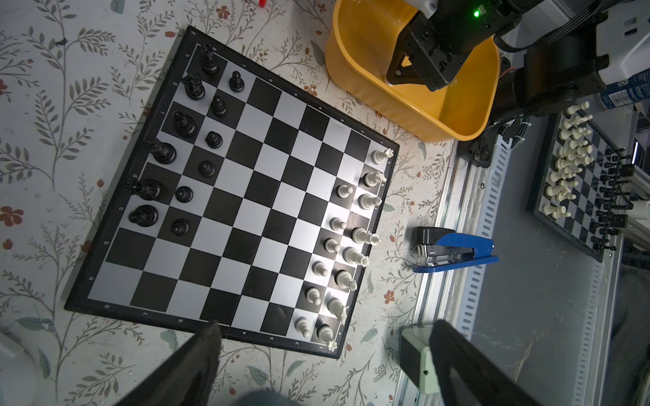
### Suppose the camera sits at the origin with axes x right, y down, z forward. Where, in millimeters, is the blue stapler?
190, 66, 345

